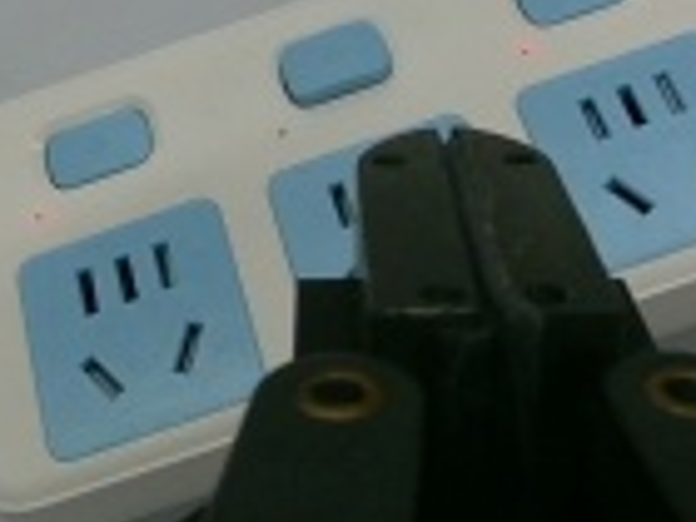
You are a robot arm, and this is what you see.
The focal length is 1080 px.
- depth to pixel (x=673, y=265) (millimetres): 159
- estimated depth of pixel (x=2, y=504) (millimetres): 161
- distance camera to pixel (x=360, y=7) (millimetres): 183
- farther object (pixel (x=310, y=514) | pixel (x=186, y=320)): pixel (x=186, y=320)
- lens-to-pixel (x=141, y=365) distance (millimetres): 164
- Euclidean distance pixel (x=2, y=504) to pixel (x=186, y=320) (millimetres): 37
- sensor-to-pixel (x=330, y=141) distance (millimetres): 174
